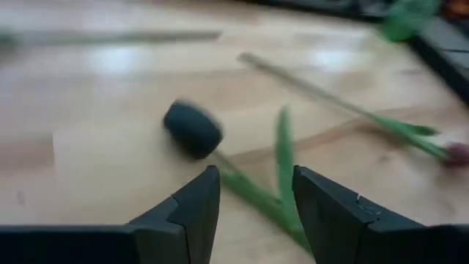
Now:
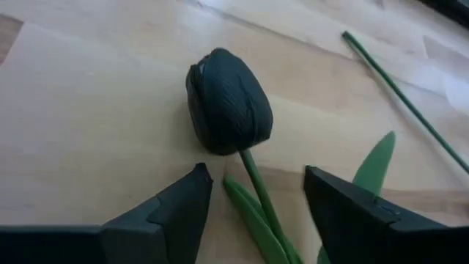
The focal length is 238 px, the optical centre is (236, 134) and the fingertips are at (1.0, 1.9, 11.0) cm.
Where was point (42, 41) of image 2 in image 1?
[68, 137]
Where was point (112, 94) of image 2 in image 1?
[121, 150]
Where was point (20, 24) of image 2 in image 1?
[51, 134]
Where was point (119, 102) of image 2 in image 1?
[127, 153]
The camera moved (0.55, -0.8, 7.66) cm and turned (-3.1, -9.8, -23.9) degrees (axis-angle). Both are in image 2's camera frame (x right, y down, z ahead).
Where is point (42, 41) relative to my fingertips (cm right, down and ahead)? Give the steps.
Match in image 1: (68, 137)
Lens distortion: small
With the camera's turn undone = (68, 137) rotated by (3.1, 9.8, 23.9) degrees = (135, 70)
Disparity in x = 135 − 42 = 93 px
Pixels from centre = 135 − 236 = -101 px
Depth = (focal length × move right − pixels from centre × move ahead) / disparity = (238 × 0.55 − (-101) × 7.66) / 93 = (130.9 − (-773.66)) / 93 = 904.56 / 93 = 9.7 cm
Right of the camera = (x − centre x) × depth / focal length = (42 − 236) × 9.7 / 238 = -7.9 cm
Down from the camera = (y − centre y) × depth / focal length = (41 − 134) × 9.7 / 238 = -3.8 cm
From the fingertips = (right, down, depth) − fingertips = (-7.9, -3.8, 9.7) − (1.0, 1.9, 11.0) = (-8.9, -5.7, -1.3) cm
Would the fingertips close on that exact spot? no
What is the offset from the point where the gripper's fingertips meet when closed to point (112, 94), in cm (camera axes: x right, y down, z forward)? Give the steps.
Match in image 1: (121, 150)
Lens distortion: small
With the camera's turn undone = (121, 150) rotated by (3.1, 9.8, 23.9) degrees = (172, 100)
Disparity in x = 172 − 112 = 60 px
Pixels from centre = 172 − 236 = -64 px
Depth = (focal length × move right − pixels from centre × move ahead) / disparity = (238 × 0.55 − (-64) × 7.66) / 60 = (130.9 − (-490.24)) / 60 = 621.14 / 60 = 10.4 cm
Right of the camera = (x − centre x) × depth / focal length = (112 − 236) × 10.4 / 238 = -5.4 cm
Down from the camera = (y − centre y) × depth / focal length = (94 − 134) × 10.4 / 238 = -1.7 cm
From the fingertips = (right, down, depth) − fingertips = (-5.4, -1.7, 10.4) − (1.0, 1.9, 11.0) = (-6.4, -3.6, -0.6) cm
Would the fingertips close on that exact spot? no
